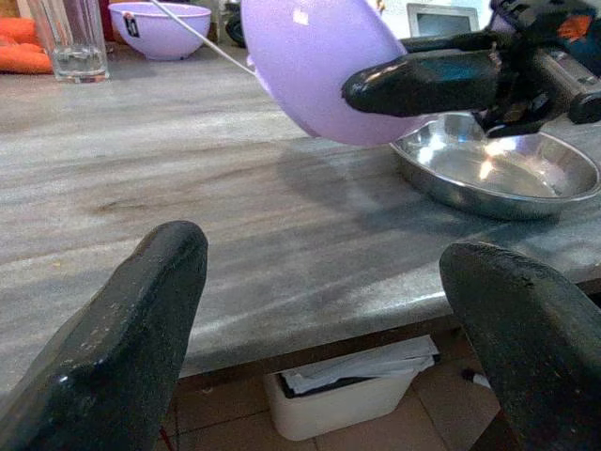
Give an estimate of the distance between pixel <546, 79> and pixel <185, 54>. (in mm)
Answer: 521 millimetres or so.
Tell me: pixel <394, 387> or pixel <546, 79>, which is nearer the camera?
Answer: Pixel <546, 79> sits closer.
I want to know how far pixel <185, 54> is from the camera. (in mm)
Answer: I'd estimate 556 millimetres.
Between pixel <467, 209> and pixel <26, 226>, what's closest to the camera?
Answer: That would be pixel <26, 226>.
